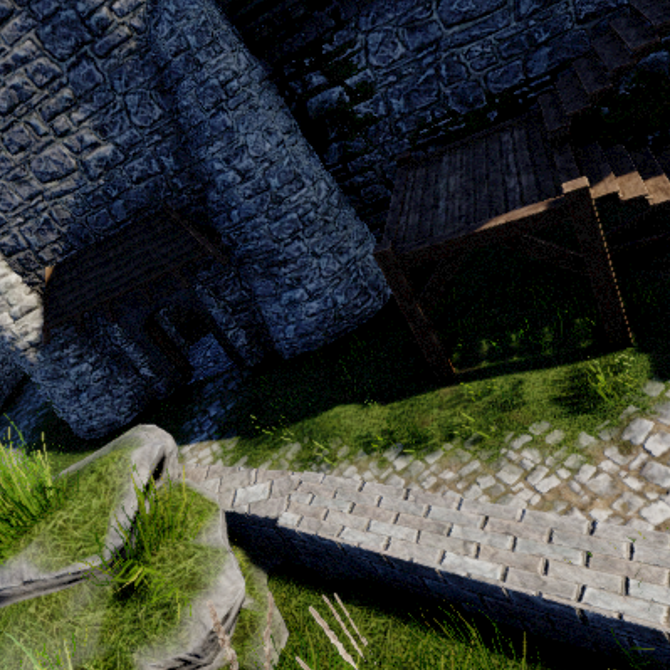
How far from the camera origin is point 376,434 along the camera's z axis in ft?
36.6

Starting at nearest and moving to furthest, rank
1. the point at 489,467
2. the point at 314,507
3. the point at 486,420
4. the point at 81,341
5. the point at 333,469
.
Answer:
the point at 314,507 → the point at 489,467 → the point at 486,420 → the point at 333,469 → the point at 81,341

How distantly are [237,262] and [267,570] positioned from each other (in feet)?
33.3

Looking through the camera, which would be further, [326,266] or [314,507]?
[326,266]

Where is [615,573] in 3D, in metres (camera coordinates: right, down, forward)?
(1.40, 1.21, 3.06)

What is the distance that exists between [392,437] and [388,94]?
796cm

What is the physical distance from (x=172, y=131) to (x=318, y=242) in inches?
168

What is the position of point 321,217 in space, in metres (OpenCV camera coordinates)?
(-0.38, -2.79, 12.60)

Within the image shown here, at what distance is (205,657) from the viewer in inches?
147

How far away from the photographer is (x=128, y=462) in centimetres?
424

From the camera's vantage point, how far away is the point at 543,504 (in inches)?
337

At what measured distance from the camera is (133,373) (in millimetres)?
16349

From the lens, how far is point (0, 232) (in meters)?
13.4

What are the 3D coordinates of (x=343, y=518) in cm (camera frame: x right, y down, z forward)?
(3, 131, 401)

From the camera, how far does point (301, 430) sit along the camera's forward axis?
12.1m

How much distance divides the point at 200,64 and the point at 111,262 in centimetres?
554

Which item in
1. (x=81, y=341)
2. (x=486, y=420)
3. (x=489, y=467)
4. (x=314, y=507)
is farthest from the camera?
(x=81, y=341)

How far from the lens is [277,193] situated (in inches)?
471

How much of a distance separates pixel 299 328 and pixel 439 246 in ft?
18.1

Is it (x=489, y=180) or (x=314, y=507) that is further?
(x=489, y=180)

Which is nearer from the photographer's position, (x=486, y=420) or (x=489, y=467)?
(x=489, y=467)

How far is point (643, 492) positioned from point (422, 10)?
10.0 m

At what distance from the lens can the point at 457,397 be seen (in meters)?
10.7
